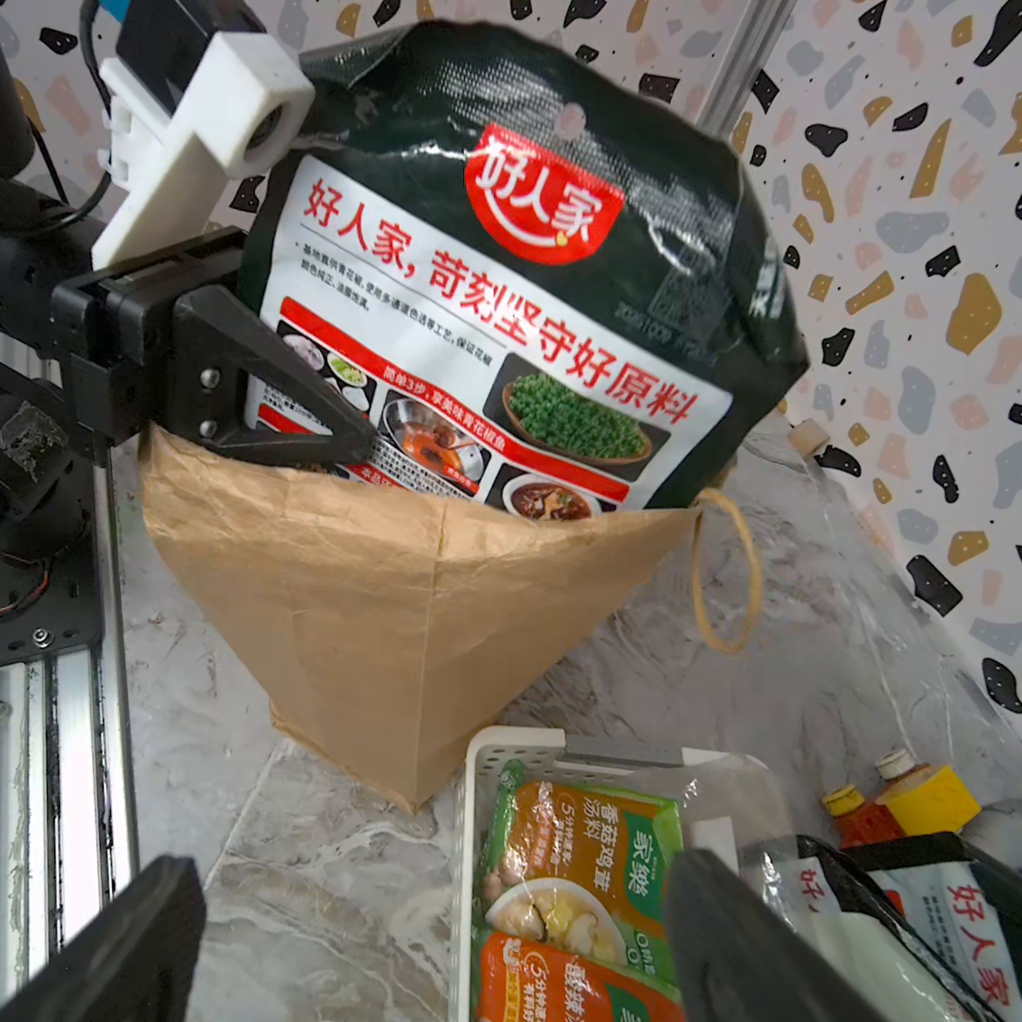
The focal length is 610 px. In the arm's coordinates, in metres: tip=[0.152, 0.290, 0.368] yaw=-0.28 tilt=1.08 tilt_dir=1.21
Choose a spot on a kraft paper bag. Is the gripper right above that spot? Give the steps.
Kraft paper bag: pixel (392, 606)
Spot straight below the gripper: (352, 965)
Error right in the image ≈ -0.003 m
Error up in the image ≈ 0.098 m
Image right, in the arm's axes = (cos(yaw), sin(yaw)) = (cos(-0.28), sin(-0.28)) = (0.961, -0.276)
Image up, in the arm's axes = (-sin(yaw), cos(yaw)) = (0.276, 0.961)
Move = error right × image right + error up × image up = -0.003 × (0.961, -0.276) + 0.098 × (0.276, 0.961) = (0.024, 0.095) m
Target = tip + move = (0.152, 0.290) + (0.024, 0.095) = (0.176, 0.385) m
Distance to move = √(0.024² + 0.095²) = 0.098 m
Lined up (within 0.02 m)? 0.098 ≥ 0.02, so no
